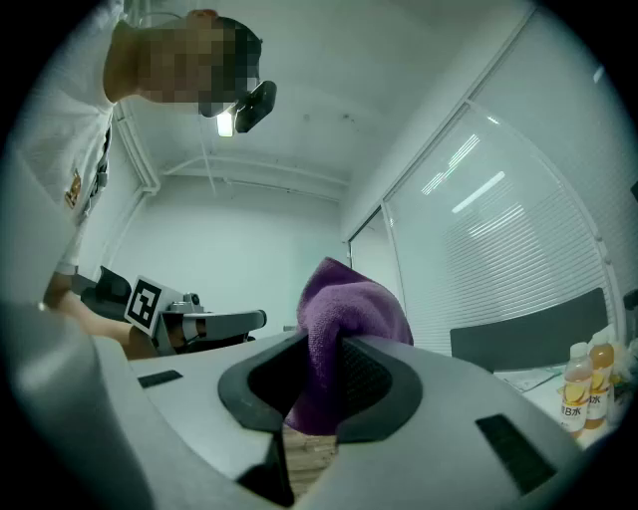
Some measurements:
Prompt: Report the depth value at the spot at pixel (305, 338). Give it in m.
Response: 0.095 m

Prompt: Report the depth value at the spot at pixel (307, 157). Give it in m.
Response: 2.431 m

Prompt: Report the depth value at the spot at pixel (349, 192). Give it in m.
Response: 2.580 m

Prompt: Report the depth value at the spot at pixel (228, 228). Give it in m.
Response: 2.138 m

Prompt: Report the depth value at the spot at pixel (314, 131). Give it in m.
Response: 2.004 m

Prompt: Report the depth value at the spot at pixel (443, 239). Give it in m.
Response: 0.864 m

